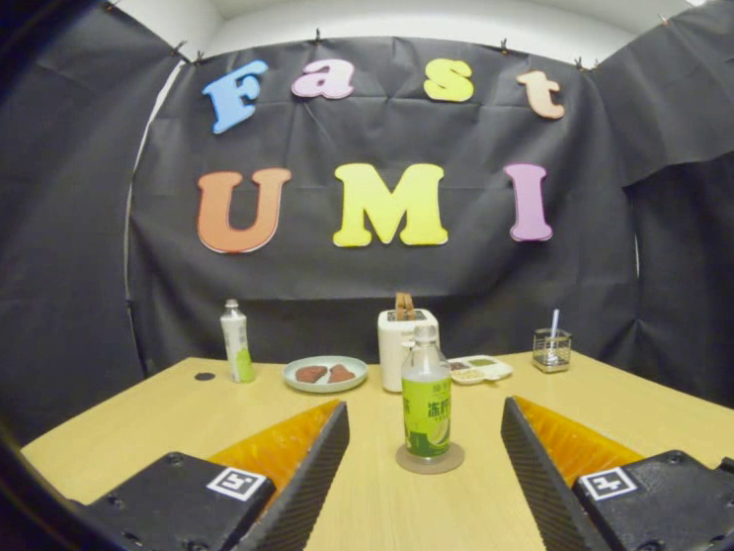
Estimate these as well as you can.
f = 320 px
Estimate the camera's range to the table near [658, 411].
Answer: 311 mm
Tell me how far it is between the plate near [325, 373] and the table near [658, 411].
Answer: 709 mm
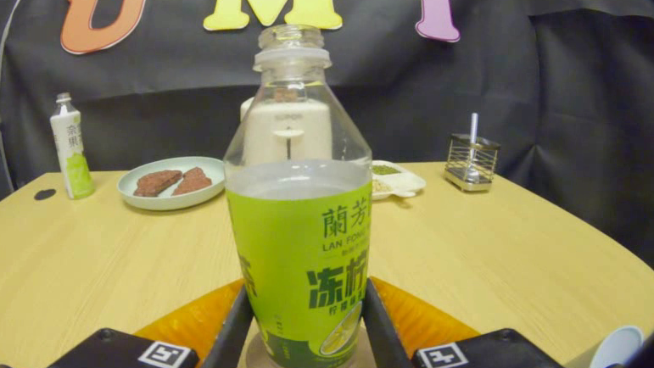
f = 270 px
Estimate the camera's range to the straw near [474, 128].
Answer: 499 mm
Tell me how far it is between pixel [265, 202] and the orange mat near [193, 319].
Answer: 70 mm
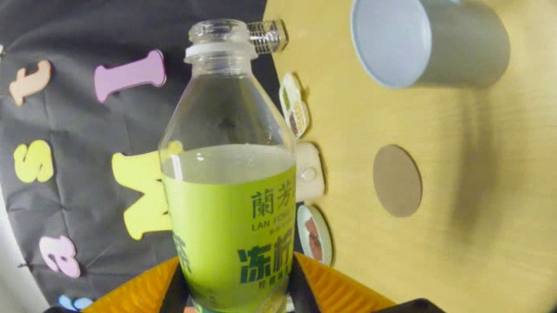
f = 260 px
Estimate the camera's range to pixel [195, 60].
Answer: 101 mm
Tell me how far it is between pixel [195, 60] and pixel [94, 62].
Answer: 948 mm
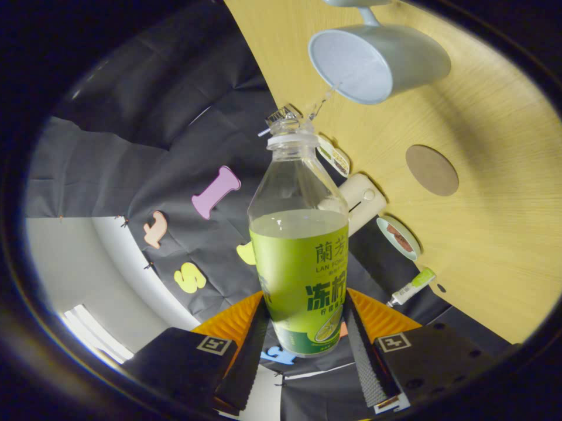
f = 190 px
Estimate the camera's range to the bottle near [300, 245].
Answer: 93 mm
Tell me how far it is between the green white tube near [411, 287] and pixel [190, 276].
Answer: 1092 mm
